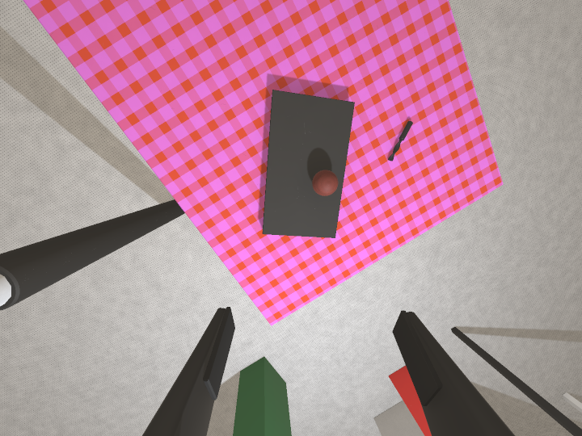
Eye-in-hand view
the depth at the ball at column 325, row 182?
a) 0.330 m b) 0.611 m c) 2.096 m d) 1.131 m
-> a)
From where this photo was taken, how far away is the spot at column 436, row 259?
a) 1.395 m b) 2.646 m
-> a)
At what distance from the camera does the box at column 298, row 157 appear?
a) 0.357 m b) 0.606 m c) 1.027 m d) 1.741 m
-> a)
is the spot at column 369, row 9 more distant from the lens than the spot at column 326, row 423
a) No b) Yes
-> a)
Estimate the distance that separates the spot at column 160, row 233 and the box at column 298, row 157.
a) 0.643 m b) 0.230 m c) 1.074 m d) 0.384 m
-> c)
